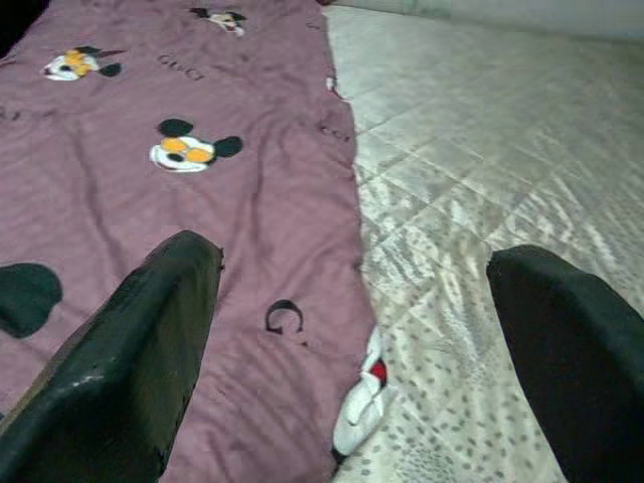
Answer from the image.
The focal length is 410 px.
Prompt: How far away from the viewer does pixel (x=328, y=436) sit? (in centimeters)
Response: 36 cm

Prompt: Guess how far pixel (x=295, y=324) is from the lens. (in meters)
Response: 0.43 m

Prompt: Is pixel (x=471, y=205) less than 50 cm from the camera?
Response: nope

